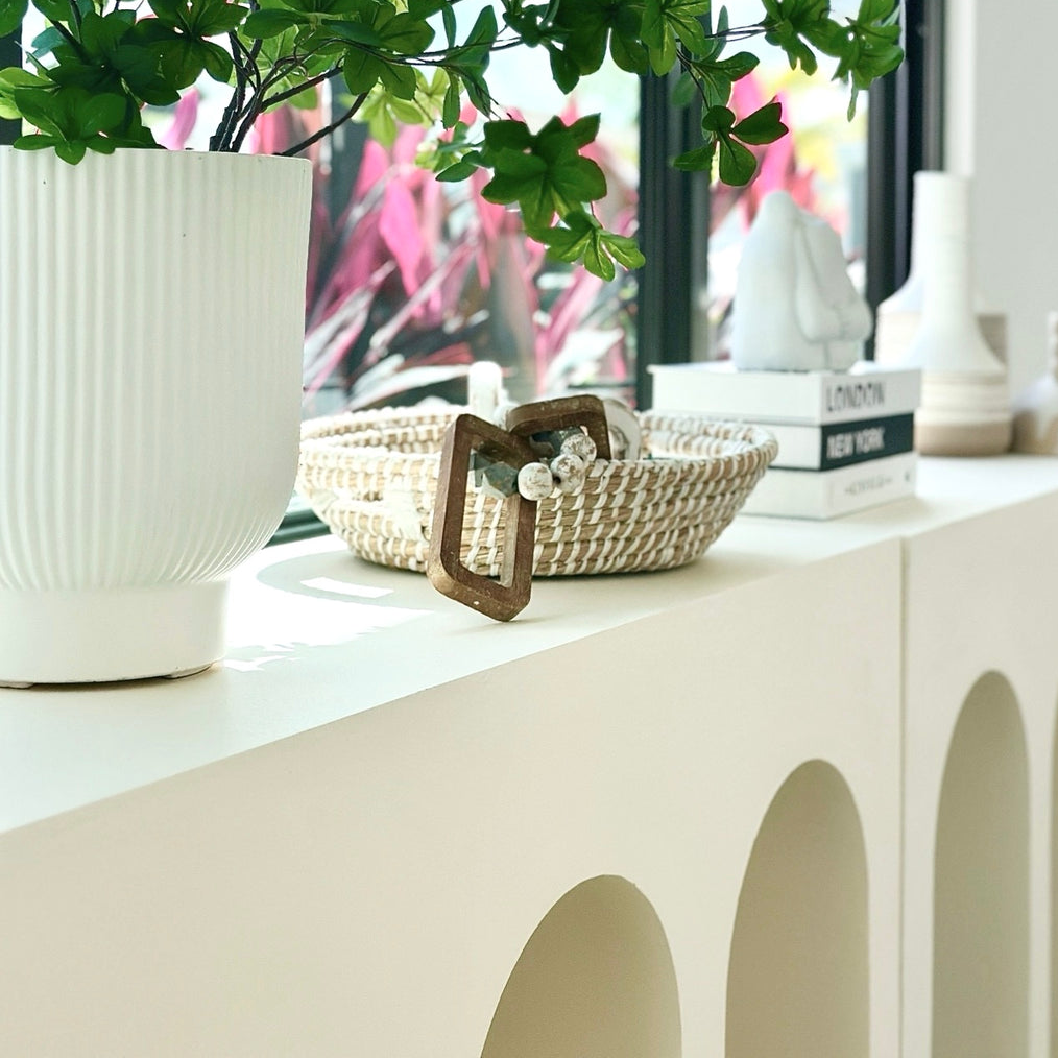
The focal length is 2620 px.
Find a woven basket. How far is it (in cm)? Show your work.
Position in the image: (570, 529)
Edge pixels: (299, 486), (747, 499)
Size in the image = √((747 − 299)² + (499 − 486)²) = 448 px
True size ≈ 29.8 cm
Depth = focal length × true size ÷ size in the image = 2620 × 29.8 ÷ 448 = 174.3 cm
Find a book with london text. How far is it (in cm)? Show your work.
Position in the image: (784, 392)
Edge pixels: (653, 389), (920, 395)
Size in the image = √((920 − 653)² + (395 − 389)²) = 267 px
True size ≈ 21.5 cm
Depth = focal length × true size ÷ size in the image = 2620 × 21.5 ÷ 267 = 211.0 cm
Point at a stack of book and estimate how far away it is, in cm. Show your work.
Position in the image: (812, 429)
Edge pixels: (655, 382), (915, 462)
Size in the image = √((915 − 655)² + (462 − 382)²) = 272 px
True size ≈ 21.7 cm
Depth = focal length × true size ÷ size in the image = 2620 × 21.7 ÷ 272 = 209.0 cm
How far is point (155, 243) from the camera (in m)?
1.43
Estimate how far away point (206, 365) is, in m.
1.45
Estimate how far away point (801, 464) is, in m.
2.04
